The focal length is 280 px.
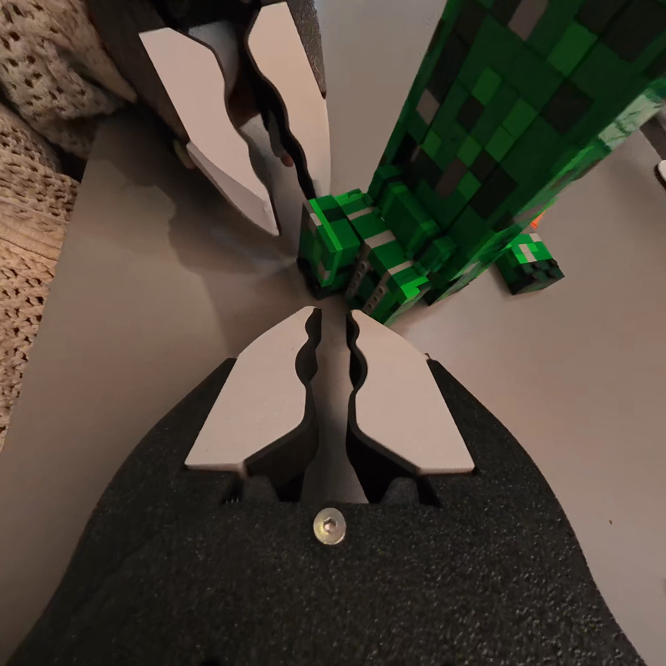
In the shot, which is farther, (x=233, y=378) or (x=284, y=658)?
(x=233, y=378)

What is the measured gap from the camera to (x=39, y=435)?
12.1cm

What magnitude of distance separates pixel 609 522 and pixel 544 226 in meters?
0.217

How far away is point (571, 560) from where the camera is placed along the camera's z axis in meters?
0.049

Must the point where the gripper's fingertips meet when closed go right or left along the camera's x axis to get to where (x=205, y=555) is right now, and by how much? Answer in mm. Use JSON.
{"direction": "left", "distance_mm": 21}

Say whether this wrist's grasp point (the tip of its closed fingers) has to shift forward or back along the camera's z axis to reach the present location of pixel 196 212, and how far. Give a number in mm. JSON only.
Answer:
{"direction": "forward", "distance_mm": 36}

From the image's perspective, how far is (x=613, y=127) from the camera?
73 mm

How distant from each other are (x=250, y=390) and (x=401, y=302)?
0.081m

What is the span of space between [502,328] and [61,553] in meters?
0.253

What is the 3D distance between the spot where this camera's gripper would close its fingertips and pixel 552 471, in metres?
0.154

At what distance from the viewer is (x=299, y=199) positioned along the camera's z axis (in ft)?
0.656

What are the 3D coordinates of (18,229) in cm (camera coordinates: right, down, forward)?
(-19.5, -6.4, 17.3)

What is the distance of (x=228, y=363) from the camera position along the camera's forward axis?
3.61 inches

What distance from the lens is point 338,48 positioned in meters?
0.285

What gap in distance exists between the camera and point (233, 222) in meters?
0.182

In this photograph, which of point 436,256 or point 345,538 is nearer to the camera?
point 345,538

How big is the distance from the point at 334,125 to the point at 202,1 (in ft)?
0.442

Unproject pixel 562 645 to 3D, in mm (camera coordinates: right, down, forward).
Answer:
(31, 42, 38)

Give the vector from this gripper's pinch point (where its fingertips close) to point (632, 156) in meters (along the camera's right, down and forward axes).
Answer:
(0.340, -0.190, 0.174)

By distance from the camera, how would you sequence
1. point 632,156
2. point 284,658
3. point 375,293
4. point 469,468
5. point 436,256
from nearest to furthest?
point 284,658
point 469,468
point 436,256
point 375,293
point 632,156

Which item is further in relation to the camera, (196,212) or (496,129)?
(196,212)

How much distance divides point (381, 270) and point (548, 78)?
0.078m

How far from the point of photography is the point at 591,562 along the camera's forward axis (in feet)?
0.476

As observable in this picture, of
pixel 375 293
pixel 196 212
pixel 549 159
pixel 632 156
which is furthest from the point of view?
pixel 632 156

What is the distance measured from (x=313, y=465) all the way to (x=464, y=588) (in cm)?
10.3

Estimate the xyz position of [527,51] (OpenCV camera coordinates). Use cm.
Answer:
(5.4, -7.8, 7.7)

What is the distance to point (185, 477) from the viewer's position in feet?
0.198
